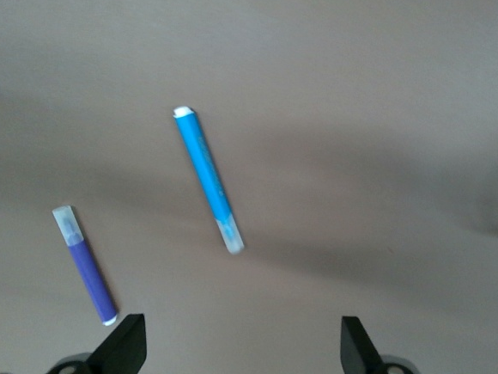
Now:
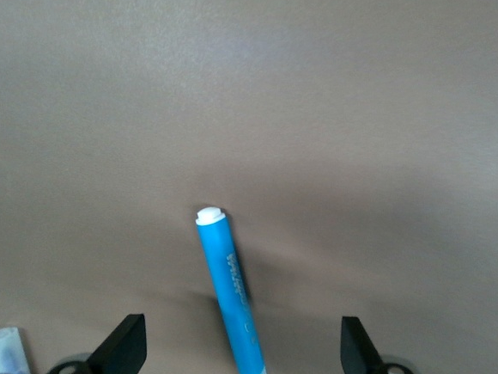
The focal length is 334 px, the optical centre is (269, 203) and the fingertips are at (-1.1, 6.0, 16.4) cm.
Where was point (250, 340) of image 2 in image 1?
[219, 194]
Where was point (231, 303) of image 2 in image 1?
[203, 166]
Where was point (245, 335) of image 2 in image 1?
[216, 191]
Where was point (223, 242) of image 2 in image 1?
[193, 128]
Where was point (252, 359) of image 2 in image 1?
[221, 206]
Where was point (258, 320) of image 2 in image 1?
[225, 183]
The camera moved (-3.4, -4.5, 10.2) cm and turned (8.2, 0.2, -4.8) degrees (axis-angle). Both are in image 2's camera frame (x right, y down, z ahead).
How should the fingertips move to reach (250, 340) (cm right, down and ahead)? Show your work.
Same point in image 1: (219, 194)
Lens distortion: small
Without the rotation = (219, 194) rotated by (-8.2, -0.2, 4.8) degrees = (216, 238)
Disparity in y = 238 - 340 = -102 px
Pixels from centre = 238 - 203 = 35 px
Depth = (focal length * move down - pixels from centre * move ahead) / disparity = (334 * (-4.5) - 35 * 10.2) / (-102) = (-1503 - 357) / (-102) = -1860 / (-102) = 18.2 cm
Right of the camera = (x - centre x) * depth / focal length = (250 - 269) * 18.2 / 334 = -1.0 cm
Down from the camera = (y - centre y) * depth / focal length = (340 - 203) * 18.2 / 334 = 7.5 cm
Offset = (right, down, depth) - fingertips = (-1.0, 7.5, 18.2) - (-1.1, 6.0, 16.4) = (0.1, 1.5, 1.8) cm
If I closed now, would that point be between the fingertips? no
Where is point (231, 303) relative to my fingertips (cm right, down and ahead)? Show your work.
Same point in image 1: (203, 166)
Lens distortion: small
Without the rotation = (203, 166) rotated by (-8.2, -0.2, 4.8) degrees = (204, 208)
Disparity in y = 208 - 303 = -95 px
Pixels from centre = 208 - 203 = 5 px
Depth = (focal length * move down - pixels from centre * move ahead) / disparity = (334 * (-4.5) - 5 * 10.2) / (-95) = (-1503 - 51) / (-95) = -1554 / (-95) = 16.4 cm
Right of the camera = (x - centre x) * depth / focal length = (231 - 269) * 16.4 / 334 = -1.9 cm
Down from the camera = (y - centre y) * depth / focal length = (303 - 203) * 16.4 / 334 = 4.9 cm
Offset = (right, down, depth) - fingertips = (-1.9, 4.9, 16.4) - (-1.1, 6.0, 16.4) = (-0.8, -1.1, 0.0) cm
If I closed now, would that point be between the fingertips? maybe
